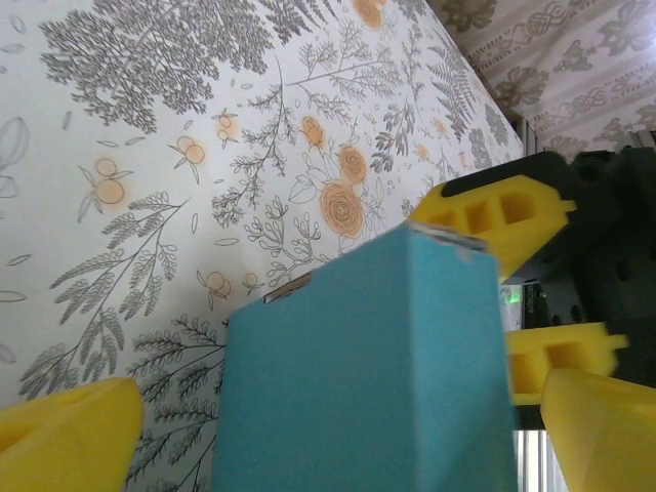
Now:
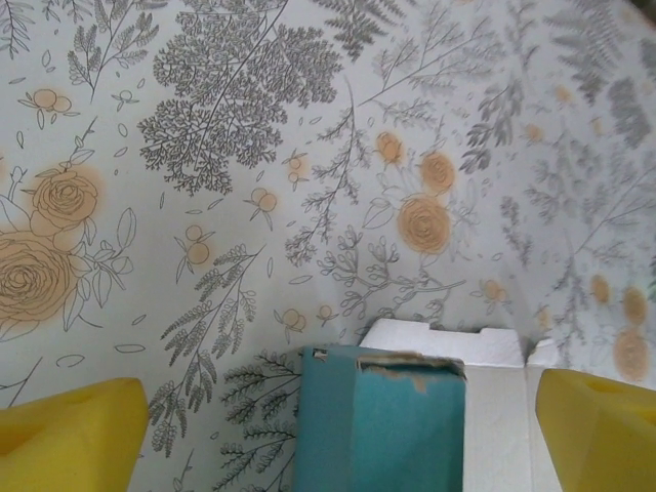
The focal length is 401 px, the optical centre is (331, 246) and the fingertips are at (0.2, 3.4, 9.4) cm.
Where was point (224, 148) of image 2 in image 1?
[150, 84]
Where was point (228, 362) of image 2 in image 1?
[139, 325]
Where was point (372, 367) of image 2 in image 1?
[421, 233]
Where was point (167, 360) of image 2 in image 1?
[57, 316]
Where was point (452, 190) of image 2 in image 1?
[364, 183]
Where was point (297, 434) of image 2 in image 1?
[220, 413]
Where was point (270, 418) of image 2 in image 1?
[187, 396]
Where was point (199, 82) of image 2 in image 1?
[123, 6]
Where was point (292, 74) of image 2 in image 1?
[225, 35]
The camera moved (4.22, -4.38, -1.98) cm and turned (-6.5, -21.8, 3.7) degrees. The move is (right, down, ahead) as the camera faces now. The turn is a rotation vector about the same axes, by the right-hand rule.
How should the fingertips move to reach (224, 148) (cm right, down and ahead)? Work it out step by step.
Same point in image 1: (150, 84)
Lens distortion: small
Corrected for the turn = (150, 84) rotated by (6.5, 21.8, -3.7) degrees = (298, 54)
Disparity in y = 54 - 148 = -94 px
Pixels from centre = 54 - 246 = -192 px
Depth = (focal length · move down - pixels from centre · move ahead) / disparity = (401 · (-4.38) - (-192) · (-1.98)) / (-94) = (-1756.38 - 380.16) / (-94) = -2136.54 / (-94) = 22.7 cm
Right of the camera = (x - centre x) · depth / focal length = (224 - 331) · 22.7 / 401 = -6.1 cm
Down from the camera = (y - centre y) · depth / focal length = (148 - 246) · 22.7 / 401 = -5.5 cm
Offset = (right, down, depth) - fingertips = (-6.1, -5.5, 22.7) - (0.2, 3.4, 9.4) = (-6.3, -8.9, 13.3) cm
Would closing now pinch that exact spot? no
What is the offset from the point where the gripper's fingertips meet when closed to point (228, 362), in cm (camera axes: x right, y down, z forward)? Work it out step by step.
Same point in image 1: (139, 325)
Lens distortion: small
Corrected for the turn = (139, 325) rotated by (6.5, 21.8, -3.7) degrees = (309, 279)
Disparity in y = 279 - 362 = -83 px
Pixels from centre = 279 - 246 = 33 px
Depth = (focal length · move down - pixels from centre · move ahead) / disparity = (401 · (-4.38) - 33 · (-1.98)) / (-83) = (-1756.38 - (-65.34)) / (-83) = -1691.04 / (-83) = 20.4 cm
Right of the camera = (x - centre x) · depth / focal length = (228 - 331) · 20.4 / 401 = -5.2 cm
Down from the camera = (y - centre y) · depth / focal length = (362 - 246) · 20.4 / 401 = 5.9 cm
Offset = (right, down, depth) - fingertips = (-5.2, 5.9, 20.4) - (0.2, 3.4, 9.4) = (-5.4, 2.5, 11.0) cm
Would closing now pinch that exact spot? no
